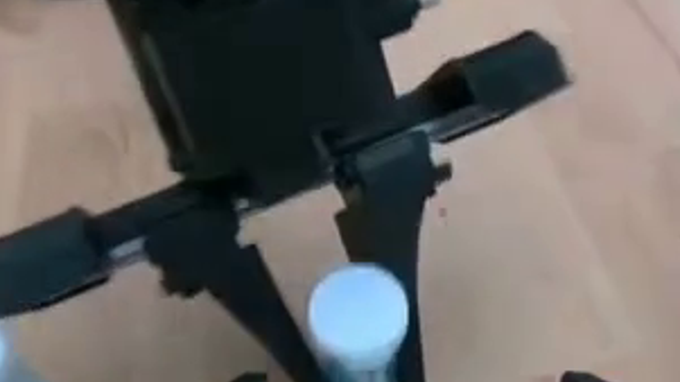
Question: How far away from the viewer does pixel (389, 5) sit in millimetres?
Answer: 207 mm

Question: What's the depth to pixel (561, 75) in millimetres?
Answer: 225 mm

Question: Pixel (389, 5) and pixel (565, 141): distance in millimetres?
Answer: 165 mm

Question: I'd like the distance from the camera to pixel (565, 141). Measure in millimetres.
Answer: 342 mm

Question: How far away does pixel (188, 129) sit from the point where this was shot in millimetres?
Answer: 195 mm

Question: Judge whether pixel (175, 166) lies more than 100 mm away from the camera. (Y/N)
Answer: Y

